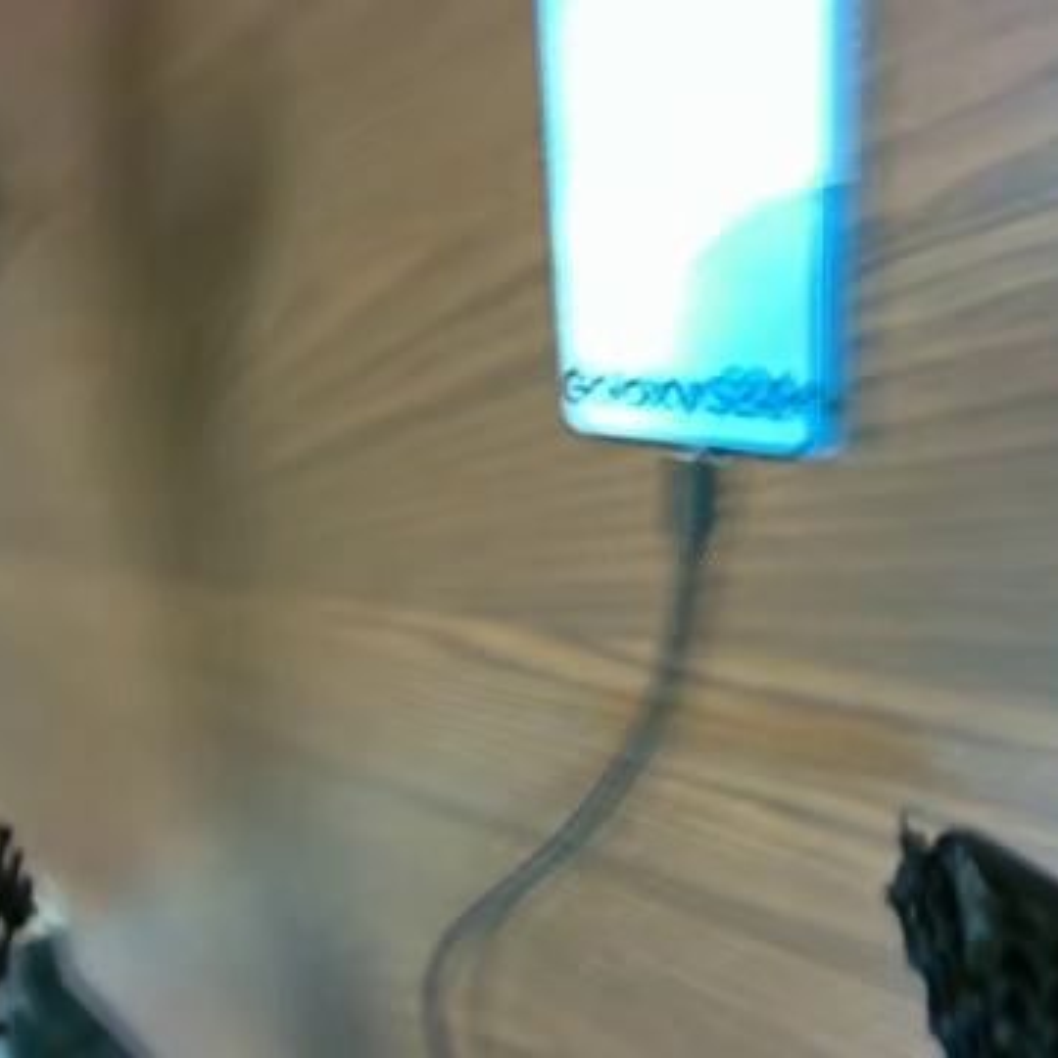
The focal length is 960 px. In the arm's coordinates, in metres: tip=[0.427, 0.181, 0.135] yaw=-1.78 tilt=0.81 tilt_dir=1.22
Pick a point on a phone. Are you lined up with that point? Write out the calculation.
Phone: at (697, 89)
Where the gripper would land, going straight down: (1000, 540)
Gap right in the picture ≈ -0.073 m
Gap up in the picture ≈ 0.087 m
Picture right, in the arm's axes = (cos(yaw), sin(yaw)) = (cos(-1.78), sin(-1.78)) = (-0.208, -0.978)
Picture up, in the arm's axes = (-sin(yaw), cos(yaw)) = (0.978, -0.208)
Move = gap right · picture right + gap up · picture up = -0.073 · (-0.208, -0.978) + 0.087 · (0.978, -0.208) = (0.100, 0.053) m
New position = tip + move = (0.427, 0.181) + (0.100, 0.053) = (0.527, 0.234) m
Distance to move = √(0.100² + 0.053²) = 0.113 m
Lined up (within 0.02 m)? 0.113 ≥ 0.02, so no
